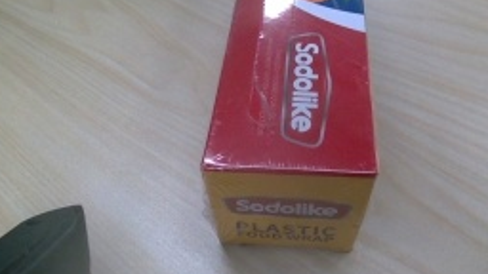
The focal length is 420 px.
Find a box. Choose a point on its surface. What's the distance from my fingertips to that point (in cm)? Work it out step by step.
Where the fingertips would meet: pixel (285, 216), depth ≈ 11.2 cm
Box: pixel (290, 151), depth ≈ 12.5 cm
Forward = object depth - fingertip depth = 12.5 - 11.2 = 1.3 cm
Right of the fingertips ≈ 0.3 cm
Down from the fingertips ≈ -1.9 cm
Total distance = √(forward² + right² + down²) = √(1.3² + 0.3² + (-1.9)²) = 2.3 cm
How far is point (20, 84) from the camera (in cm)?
22.7
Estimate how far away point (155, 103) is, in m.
0.212
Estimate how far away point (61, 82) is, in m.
0.226
